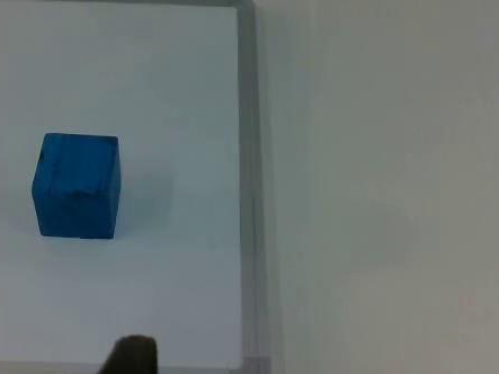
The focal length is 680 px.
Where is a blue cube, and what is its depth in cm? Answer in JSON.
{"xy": [77, 185], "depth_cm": 42.7}
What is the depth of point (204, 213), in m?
0.48
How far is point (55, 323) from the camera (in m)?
0.42
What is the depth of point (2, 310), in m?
0.43
